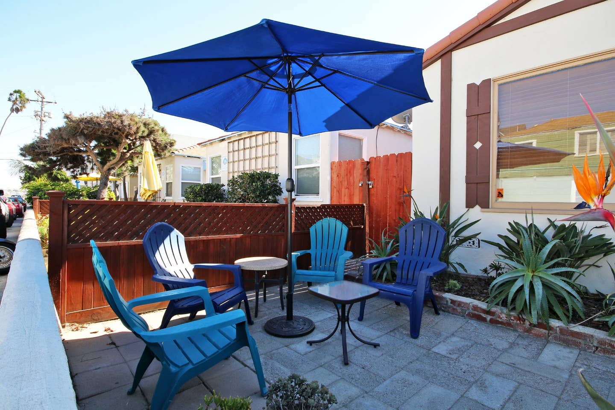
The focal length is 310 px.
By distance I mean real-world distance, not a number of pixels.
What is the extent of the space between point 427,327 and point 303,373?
1.42 m

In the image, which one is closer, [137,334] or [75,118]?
[137,334]

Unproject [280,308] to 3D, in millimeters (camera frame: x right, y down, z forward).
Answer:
(-305, 1161, 3438)

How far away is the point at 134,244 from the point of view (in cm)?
320

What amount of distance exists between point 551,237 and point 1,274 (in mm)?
7960

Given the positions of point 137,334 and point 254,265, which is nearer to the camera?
point 137,334

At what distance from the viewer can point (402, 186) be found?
5.25m

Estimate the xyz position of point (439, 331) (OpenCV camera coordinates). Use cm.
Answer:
(123, 118, 285)

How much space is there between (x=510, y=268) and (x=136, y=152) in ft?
50.8

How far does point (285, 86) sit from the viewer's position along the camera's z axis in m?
3.14

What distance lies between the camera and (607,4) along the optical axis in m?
3.15

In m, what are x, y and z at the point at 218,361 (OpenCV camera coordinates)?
(-0.53, 0.92, 1.81)

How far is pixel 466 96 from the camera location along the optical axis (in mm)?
4105

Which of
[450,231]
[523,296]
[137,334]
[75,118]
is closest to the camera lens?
[137,334]

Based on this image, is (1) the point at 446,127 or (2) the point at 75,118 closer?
(1) the point at 446,127

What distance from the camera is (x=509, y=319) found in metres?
2.84

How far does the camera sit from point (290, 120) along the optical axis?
2.77 metres

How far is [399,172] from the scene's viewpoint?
5281 millimetres

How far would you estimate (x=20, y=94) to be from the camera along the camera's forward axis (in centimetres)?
2391

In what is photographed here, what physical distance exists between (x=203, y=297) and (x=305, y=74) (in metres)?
1.98

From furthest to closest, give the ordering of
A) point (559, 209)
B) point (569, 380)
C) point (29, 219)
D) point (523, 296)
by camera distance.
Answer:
1. point (29, 219)
2. point (559, 209)
3. point (523, 296)
4. point (569, 380)

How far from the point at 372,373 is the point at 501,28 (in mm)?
4275

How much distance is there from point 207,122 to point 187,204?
991 millimetres
